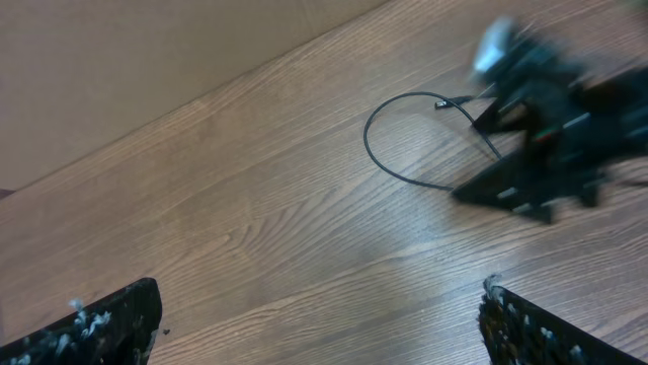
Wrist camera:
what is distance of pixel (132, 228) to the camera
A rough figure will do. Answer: ~58 cm
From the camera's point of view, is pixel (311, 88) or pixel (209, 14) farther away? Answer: pixel (311, 88)
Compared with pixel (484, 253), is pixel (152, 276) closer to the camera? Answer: no
